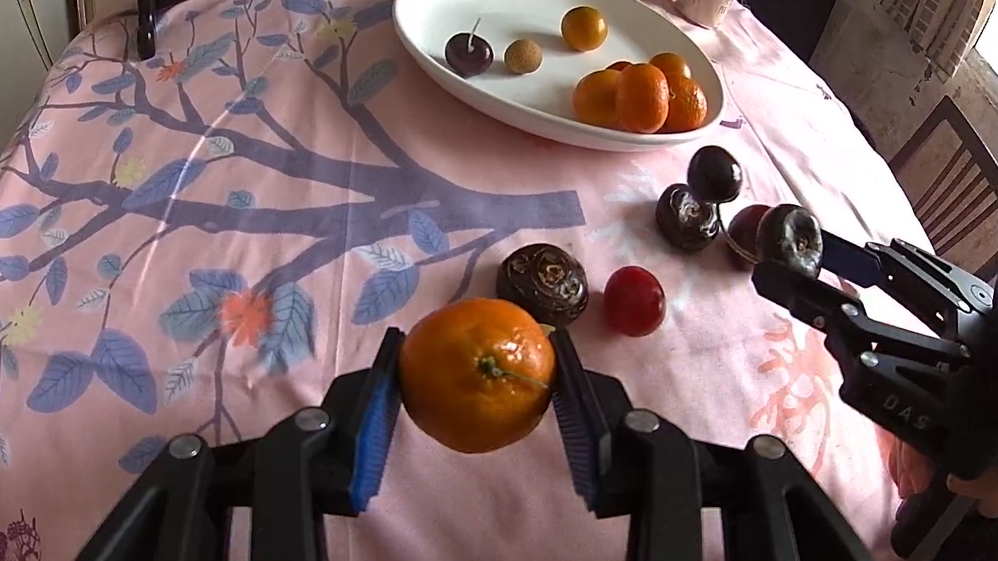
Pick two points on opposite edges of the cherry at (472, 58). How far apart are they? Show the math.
Real size ≈ 3.2 cm
Endpoints: (448, 39), (487, 70)
Apparent size = √((487 − 448)² + (70 − 39)²) = 50 px
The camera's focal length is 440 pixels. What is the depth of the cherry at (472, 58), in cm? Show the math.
Distance from the camera = focal length × real size ÷ apparent size = 440 × 3.2 ÷ 50 = 28.2 cm
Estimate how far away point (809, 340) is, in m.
0.20
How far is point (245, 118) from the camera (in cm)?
23.8
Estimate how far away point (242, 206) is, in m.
0.20
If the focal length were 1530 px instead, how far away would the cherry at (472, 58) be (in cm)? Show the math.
Distance from the camera = focal length × real size ÷ apparent size = 1530 × 3.2 ÷ 50 = 97.9 cm
